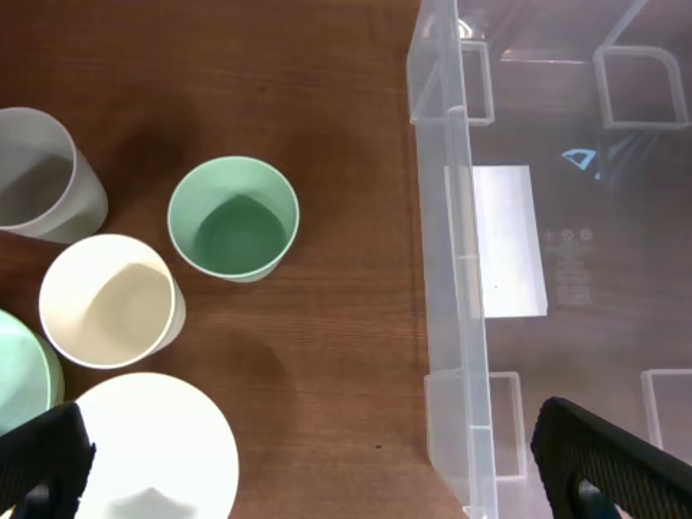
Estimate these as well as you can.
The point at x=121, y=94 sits 375 millimetres from the camera.
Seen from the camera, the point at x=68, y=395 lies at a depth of 322 millimetres.
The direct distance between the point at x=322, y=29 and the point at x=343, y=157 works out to 122 millimetres.
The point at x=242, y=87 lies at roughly 389 millimetres from the camera.
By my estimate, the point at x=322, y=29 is 410 millimetres from the camera.
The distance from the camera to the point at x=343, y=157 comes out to 387 millimetres.
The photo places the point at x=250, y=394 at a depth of 339 millimetres.
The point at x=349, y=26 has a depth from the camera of 414 millimetres.
